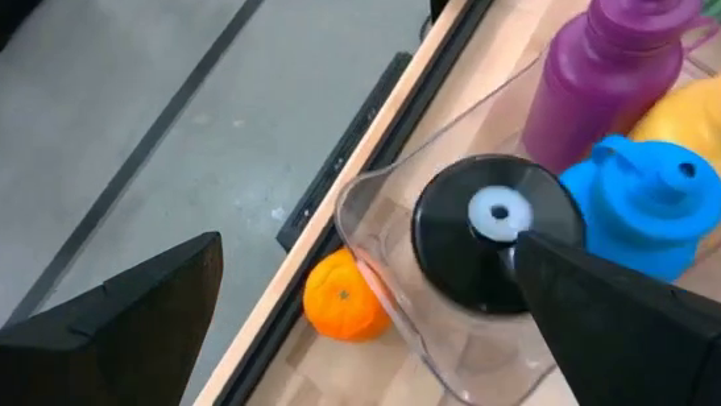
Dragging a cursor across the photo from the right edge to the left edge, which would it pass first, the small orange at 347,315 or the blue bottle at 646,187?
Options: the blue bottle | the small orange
the blue bottle
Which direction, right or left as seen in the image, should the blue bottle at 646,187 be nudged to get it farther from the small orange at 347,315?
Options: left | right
right
